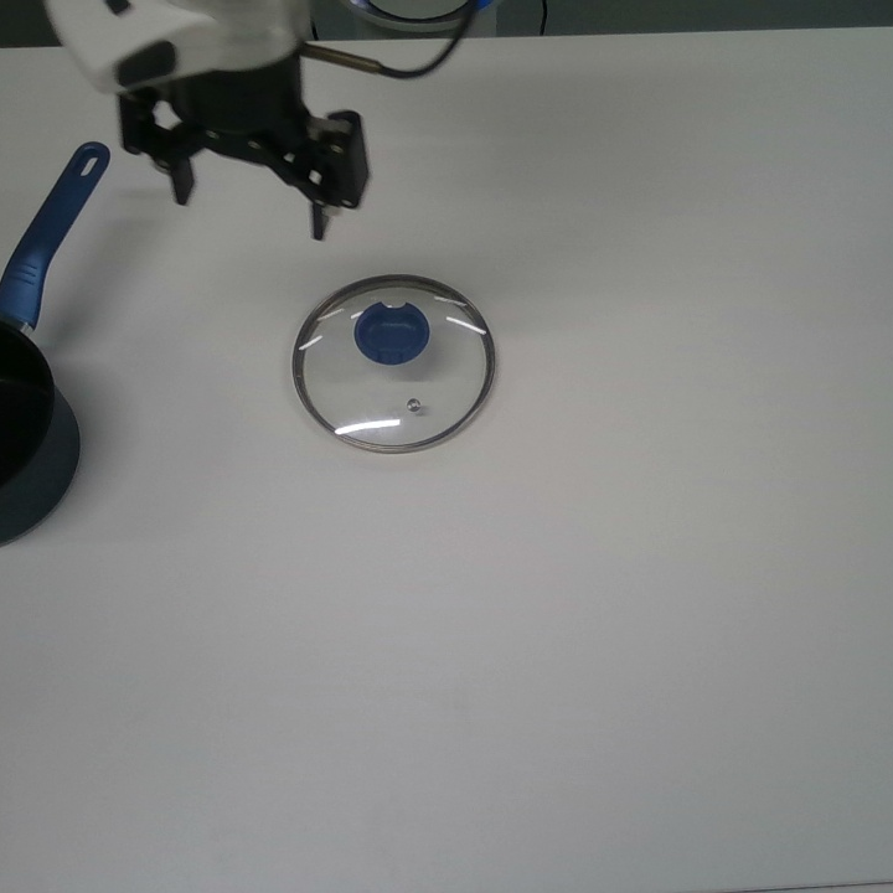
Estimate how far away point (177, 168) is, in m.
0.707
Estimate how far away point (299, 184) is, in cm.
68.1
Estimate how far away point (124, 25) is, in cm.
53.6
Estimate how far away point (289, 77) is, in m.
0.607
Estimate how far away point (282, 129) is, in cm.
64.8
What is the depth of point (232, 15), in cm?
54.0
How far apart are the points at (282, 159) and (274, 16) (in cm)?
12.0
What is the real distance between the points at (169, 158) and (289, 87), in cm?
12.1
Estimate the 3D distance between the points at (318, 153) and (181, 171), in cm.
9.4
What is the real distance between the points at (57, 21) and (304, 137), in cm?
15.1
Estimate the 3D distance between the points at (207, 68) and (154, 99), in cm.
9.0
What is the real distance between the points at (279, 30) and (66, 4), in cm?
10.3
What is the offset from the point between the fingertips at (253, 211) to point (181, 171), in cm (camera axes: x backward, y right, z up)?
2.8, -4.0, 2.0
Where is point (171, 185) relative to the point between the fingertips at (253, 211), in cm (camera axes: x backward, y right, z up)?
1.7, -5.0, 1.3
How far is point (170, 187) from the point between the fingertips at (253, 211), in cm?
5.5
